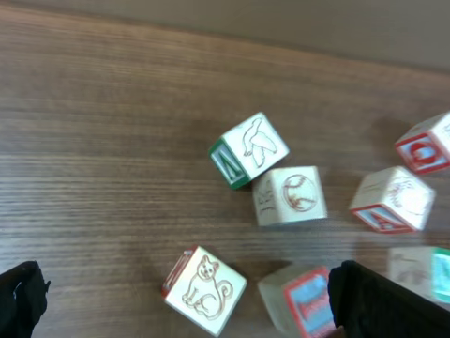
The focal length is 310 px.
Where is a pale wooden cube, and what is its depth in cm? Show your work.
Pixel: (204, 285)
Endpoints: (186, 315), (222, 263)
Span in pixels = √((222 - 186)² + (315 - 263)²) = 63 px
True span ≈ 3.0 cm
Depth = focal length · true span / span in pixels = 310 · 3.0 / 63 = 14.8 cm
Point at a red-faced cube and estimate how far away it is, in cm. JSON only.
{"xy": [436, 145], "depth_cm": 20.6}
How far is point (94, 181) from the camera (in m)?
0.180
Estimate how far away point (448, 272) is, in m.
0.182
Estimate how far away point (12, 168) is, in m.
0.173
